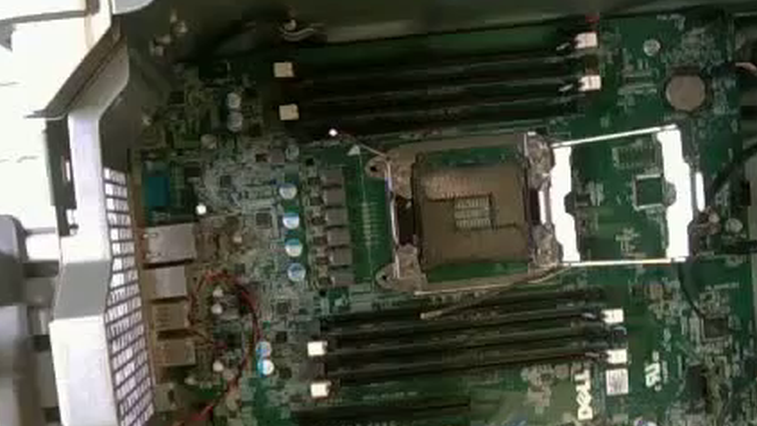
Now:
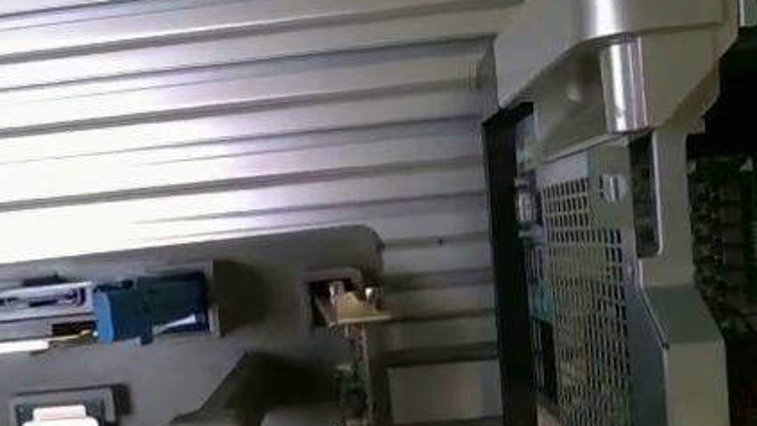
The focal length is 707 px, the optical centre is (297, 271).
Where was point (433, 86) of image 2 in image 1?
hidden
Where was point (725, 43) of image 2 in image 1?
[99, 31]
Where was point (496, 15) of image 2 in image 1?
hidden
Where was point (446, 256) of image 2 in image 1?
hidden
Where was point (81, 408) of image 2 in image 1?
out of view
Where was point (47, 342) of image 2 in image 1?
out of view
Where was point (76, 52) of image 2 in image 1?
out of view
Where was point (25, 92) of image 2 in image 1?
out of view
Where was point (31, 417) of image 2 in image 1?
out of view
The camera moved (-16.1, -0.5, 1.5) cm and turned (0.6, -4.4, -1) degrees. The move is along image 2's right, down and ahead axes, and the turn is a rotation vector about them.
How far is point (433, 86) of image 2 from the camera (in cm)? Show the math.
Same point in image 1: hidden, so can't triangulate
Estimated depth: about 36.8 cm
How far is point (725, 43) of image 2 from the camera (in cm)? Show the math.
Same point in image 1: (99, 31)
Lens distortion: small
Corrected for the turn = (99, 31) rotated by (-0.6, 4.4, 1) degrees = (161, 41)
Parallax in x = 161 - 725 = -564 px
Pixels from centre = 161 - 297 = -136 px
Depth = (focal length * move right - pixels from centre * move ahead) / parallax = (707 * (-16.1) - (-136) * 1.5) / (-564) = (-11382.7 - (-204)) / (-564) = -11178.7 / (-564) = 19.8 cm
